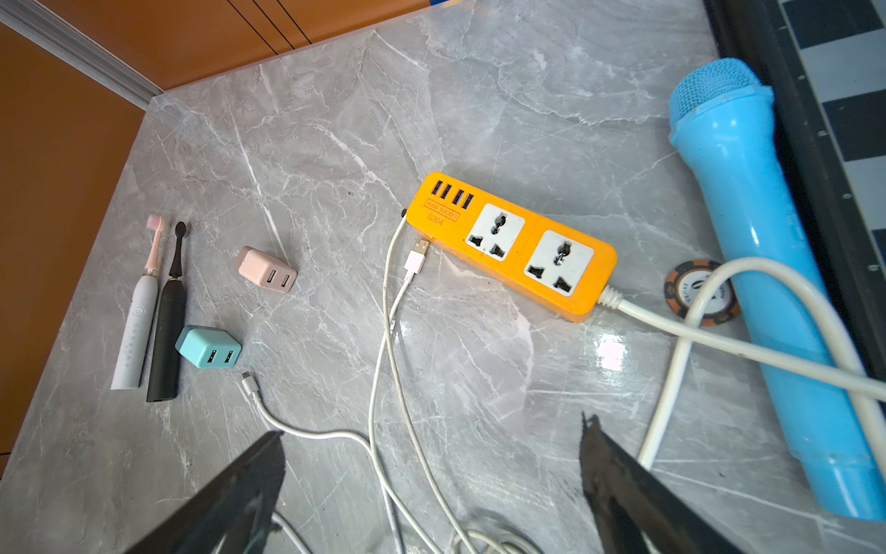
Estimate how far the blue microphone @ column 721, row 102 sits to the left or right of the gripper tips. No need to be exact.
I'd say 17 cm right.

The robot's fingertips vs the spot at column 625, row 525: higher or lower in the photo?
In the photo, the robot's fingertips appear higher than the spot at column 625, row 525.

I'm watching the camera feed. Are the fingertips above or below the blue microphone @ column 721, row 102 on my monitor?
In the camera image, the fingertips are below the blue microphone @ column 721, row 102.

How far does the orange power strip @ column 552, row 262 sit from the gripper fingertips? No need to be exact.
About 15 cm straight-line.

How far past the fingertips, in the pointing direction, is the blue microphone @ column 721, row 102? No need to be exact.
About 14 cm, forward only.

